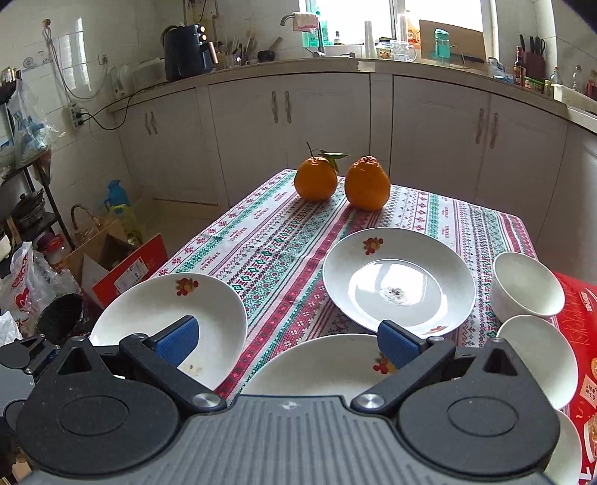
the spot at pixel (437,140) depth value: 0.884 m
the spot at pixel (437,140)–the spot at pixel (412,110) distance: 0.148 m
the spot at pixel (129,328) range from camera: 0.280 m
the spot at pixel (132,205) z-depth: 1.643 m
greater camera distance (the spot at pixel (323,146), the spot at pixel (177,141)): the spot at pixel (177,141)
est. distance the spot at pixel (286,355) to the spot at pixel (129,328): 0.193 m
